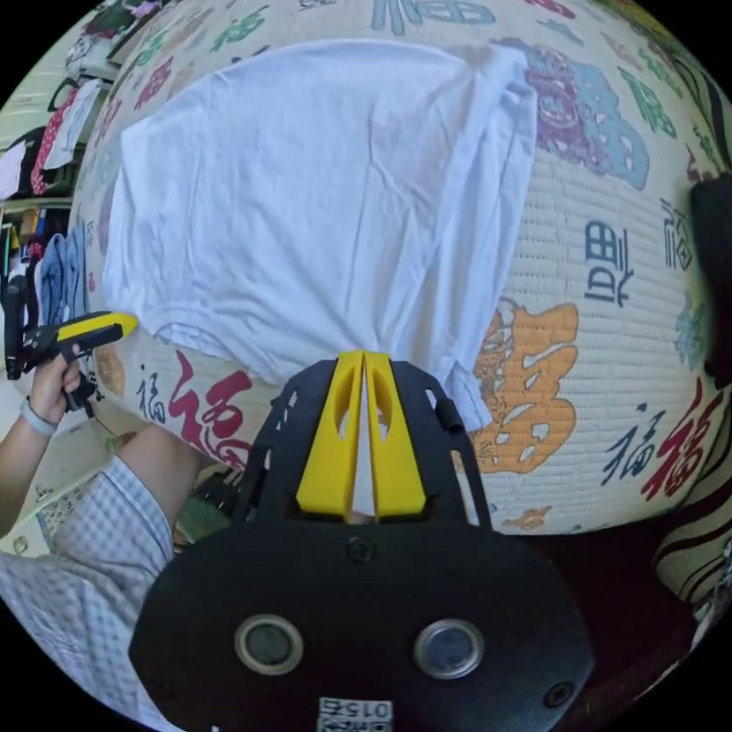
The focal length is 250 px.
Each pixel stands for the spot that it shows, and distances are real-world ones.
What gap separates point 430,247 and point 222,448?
34.4 centimetres

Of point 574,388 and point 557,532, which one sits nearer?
point 574,388

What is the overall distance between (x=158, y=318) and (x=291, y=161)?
0.879ft

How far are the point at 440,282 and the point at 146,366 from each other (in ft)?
1.43

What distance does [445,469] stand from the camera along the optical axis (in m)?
0.07

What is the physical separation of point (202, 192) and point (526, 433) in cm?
41.1

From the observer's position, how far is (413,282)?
0.18m

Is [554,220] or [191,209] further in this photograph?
[191,209]

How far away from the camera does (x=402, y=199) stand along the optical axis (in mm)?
162

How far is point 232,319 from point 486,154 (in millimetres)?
274

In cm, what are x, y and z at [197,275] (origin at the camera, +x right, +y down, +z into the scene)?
(-18.7, -9.9, 22.9)

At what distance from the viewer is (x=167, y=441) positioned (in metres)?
0.34

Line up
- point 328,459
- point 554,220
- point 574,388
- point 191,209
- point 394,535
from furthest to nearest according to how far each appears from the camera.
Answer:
point 191,209
point 574,388
point 554,220
point 328,459
point 394,535

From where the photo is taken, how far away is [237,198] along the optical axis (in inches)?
7.50

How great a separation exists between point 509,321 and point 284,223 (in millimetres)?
202

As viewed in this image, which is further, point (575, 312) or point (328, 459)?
point (575, 312)

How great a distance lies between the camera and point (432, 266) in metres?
0.17

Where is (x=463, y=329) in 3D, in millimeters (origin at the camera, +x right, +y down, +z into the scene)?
(71, -26, 174)

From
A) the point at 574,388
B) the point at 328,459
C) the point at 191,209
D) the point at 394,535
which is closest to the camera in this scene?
the point at 394,535

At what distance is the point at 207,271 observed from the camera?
223 mm

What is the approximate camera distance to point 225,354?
0.825 ft

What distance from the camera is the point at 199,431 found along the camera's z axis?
1.005ft

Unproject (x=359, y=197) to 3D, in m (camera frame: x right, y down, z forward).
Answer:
(-0.004, -0.131, 0.169)
